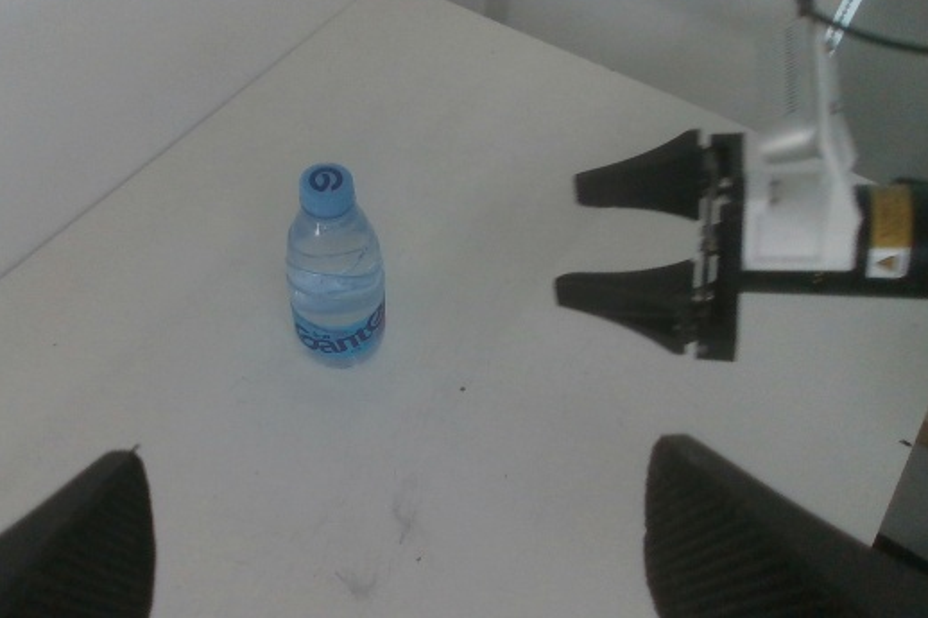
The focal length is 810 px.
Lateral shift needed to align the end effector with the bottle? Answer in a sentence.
Laterally, the bottle lies away from the gripper tips by 2.5 centimeters left.

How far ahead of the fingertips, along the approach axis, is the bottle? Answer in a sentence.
Projected onto the approach axis, the distance from the fingertips to the bottle comes to 35.8 centimeters.

